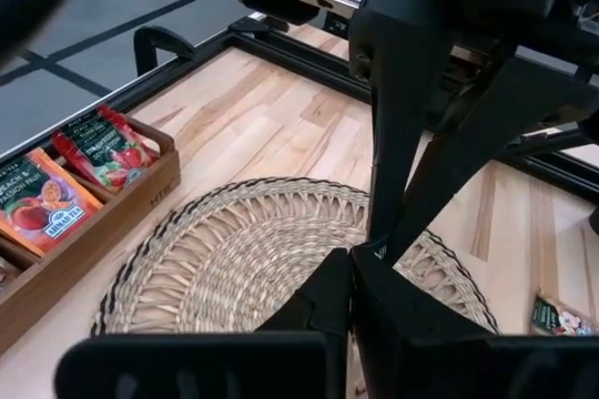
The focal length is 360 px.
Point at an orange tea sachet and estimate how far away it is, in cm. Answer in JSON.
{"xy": [29, 198], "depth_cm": 28.8}
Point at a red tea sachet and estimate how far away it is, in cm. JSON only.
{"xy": [98, 142], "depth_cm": 33.7}
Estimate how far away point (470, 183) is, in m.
0.52
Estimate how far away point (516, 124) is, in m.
0.11
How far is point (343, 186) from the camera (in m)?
0.45
